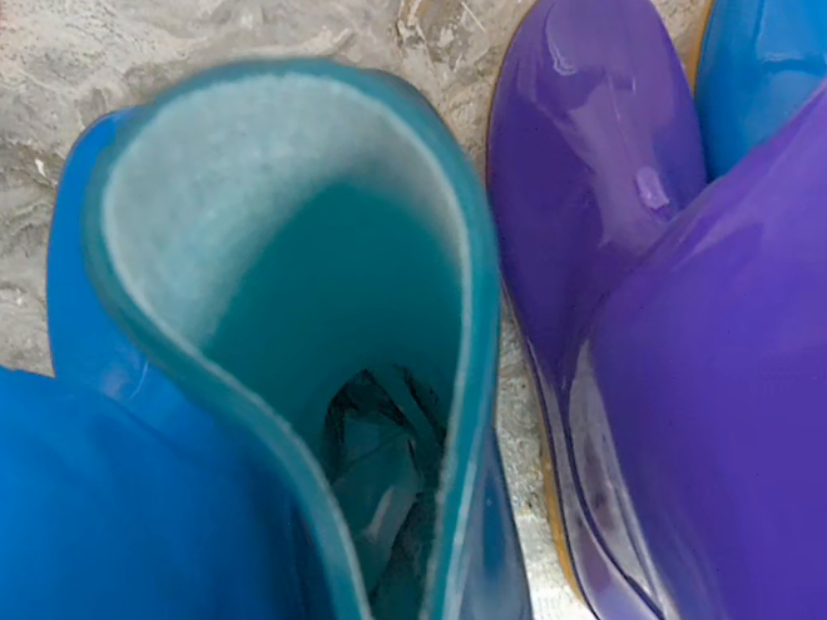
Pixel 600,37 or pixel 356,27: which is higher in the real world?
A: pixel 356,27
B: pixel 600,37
B

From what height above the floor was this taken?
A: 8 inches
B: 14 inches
B

